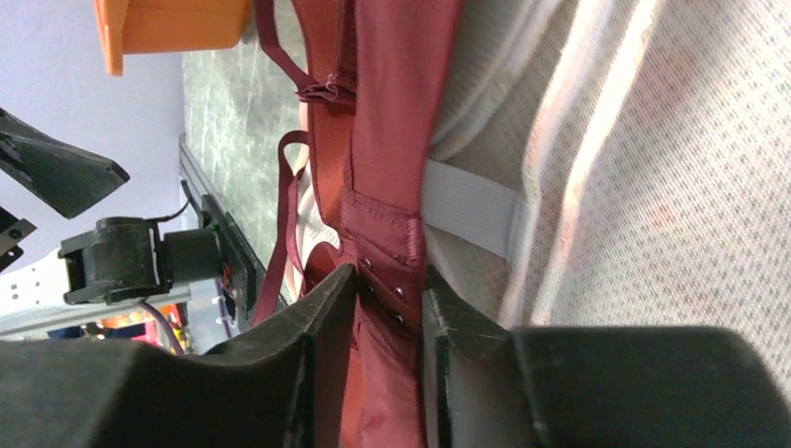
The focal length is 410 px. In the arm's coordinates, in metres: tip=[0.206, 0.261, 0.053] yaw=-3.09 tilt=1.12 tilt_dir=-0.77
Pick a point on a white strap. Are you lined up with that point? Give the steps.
White strap: pixel (470, 204)
Where the gripper would land, going straight down: (466, 258)
Error right in the picture ≈ 0.004 m
Error up in the picture ≈ 0.024 m
Picture right, in the arm's axes = (cos(yaw), sin(yaw)) = (cos(-3.09), sin(-3.09)) = (-0.999, -0.052)
Picture up, in the arm's axes = (-sin(yaw), cos(yaw)) = (0.052, -0.999)
Move = error right × picture right + error up × picture up = 0.004 × (-0.999, -0.052) + 0.024 × (0.052, -0.999) = (-0.003, -0.024) m
Target = tip + move = (0.206, 0.261) + (-0.003, -0.024) = (0.203, 0.237) m
Distance to move = √((-0.003)² + (-0.024)²) = 0.024 m
Lined up (within 0.02 m)? 0.024 ≥ 0.02, so no
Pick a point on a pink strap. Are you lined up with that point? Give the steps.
Pink strap: pixel (298, 135)
Where the gripper would land, going straight down: (466, 258)
Error right in the picture ≈ -0.150 m
Error up in the picture ≈ 0.058 m
Picture right, in the arm's axes = (cos(yaw), sin(yaw)) = (cos(-3.09), sin(-3.09)) = (-0.999, -0.052)
Picture up, in the arm's axes = (-sin(yaw), cos(yaw)) = (0.052, -0.999)
Move = error right × picture right + error up × picture up = -0.150 × (-0.999, -0.052) + 0.058 × (0.052, -0.999) = (0.153, -0.050) m
Target = tip + move = (0.206, 0.261) + (0.153, -0.050) = (0.359, 0.211) m
Distance to move = √(0.153² + (-0.050)²) = 0.161 m
Lined up (within 0.02 m)? 0.161 ≥ 0.02, so no
